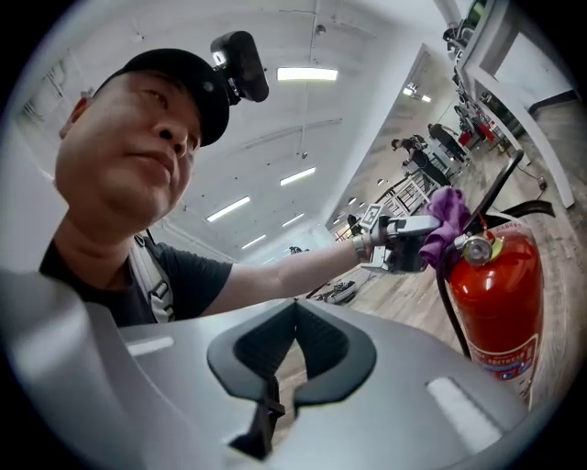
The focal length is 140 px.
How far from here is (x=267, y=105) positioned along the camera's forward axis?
2153 mm

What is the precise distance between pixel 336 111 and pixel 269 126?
1.955 meters

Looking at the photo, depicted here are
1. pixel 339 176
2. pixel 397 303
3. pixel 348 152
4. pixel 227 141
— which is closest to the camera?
pixel 397 303

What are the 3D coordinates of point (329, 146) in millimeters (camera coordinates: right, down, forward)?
(1094, -2937, 4201)

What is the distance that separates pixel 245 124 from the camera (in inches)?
90.25

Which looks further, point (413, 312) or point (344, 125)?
point (344, 125)

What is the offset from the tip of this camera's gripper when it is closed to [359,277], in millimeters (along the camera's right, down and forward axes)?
(867, 554, 1667)

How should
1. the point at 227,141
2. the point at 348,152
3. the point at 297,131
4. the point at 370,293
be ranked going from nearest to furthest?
the point at 370,293
the point at 227,141
the point at 297,131
the point at 348,152

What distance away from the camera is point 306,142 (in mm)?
3641

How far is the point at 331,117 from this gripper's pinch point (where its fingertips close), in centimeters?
456.3

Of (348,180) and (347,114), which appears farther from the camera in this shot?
(348,180)

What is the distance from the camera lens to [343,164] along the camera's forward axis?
14.409ft

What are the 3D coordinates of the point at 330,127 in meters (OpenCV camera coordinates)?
(0.977, -3.117, 3.452)

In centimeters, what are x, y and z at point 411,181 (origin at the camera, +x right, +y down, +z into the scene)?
(252.9, -115.8, 247.9)

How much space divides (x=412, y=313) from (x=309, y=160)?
15.990 ft

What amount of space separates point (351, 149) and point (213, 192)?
4.276 m

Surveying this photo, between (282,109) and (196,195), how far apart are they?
2.956 m

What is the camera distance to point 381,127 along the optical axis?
8.438ft

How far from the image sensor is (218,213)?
10.170ft

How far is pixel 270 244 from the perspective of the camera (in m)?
6.517

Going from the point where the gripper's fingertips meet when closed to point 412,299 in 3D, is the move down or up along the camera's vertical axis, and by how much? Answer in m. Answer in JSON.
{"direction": "down", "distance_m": 0.335}

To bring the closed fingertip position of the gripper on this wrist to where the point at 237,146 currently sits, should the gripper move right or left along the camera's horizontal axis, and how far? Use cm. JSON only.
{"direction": "left", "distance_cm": 131.8}

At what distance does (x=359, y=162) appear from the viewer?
3.804 metres

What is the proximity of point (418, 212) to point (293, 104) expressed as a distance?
391.6 cm

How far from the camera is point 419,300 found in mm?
576

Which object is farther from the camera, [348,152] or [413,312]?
[348,152]

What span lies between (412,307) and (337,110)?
175.94 inches
